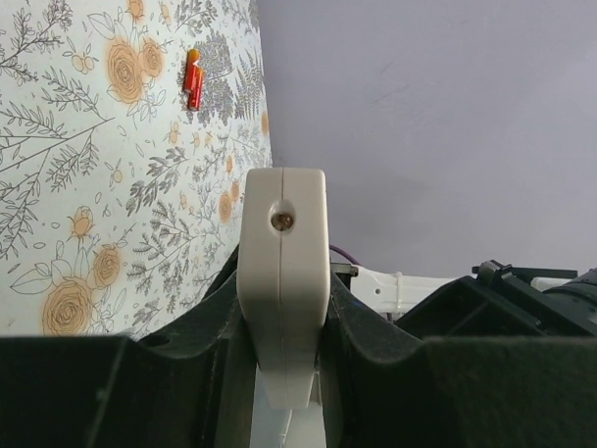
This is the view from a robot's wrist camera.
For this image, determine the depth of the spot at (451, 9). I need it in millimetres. 577 mm
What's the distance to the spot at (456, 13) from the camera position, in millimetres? 578 mm
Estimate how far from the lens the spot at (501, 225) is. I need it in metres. 0.715 m
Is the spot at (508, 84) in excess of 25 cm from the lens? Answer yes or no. Yes
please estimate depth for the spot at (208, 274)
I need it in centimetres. 43.1 cm
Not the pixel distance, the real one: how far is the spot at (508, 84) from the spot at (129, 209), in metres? 0.598 m
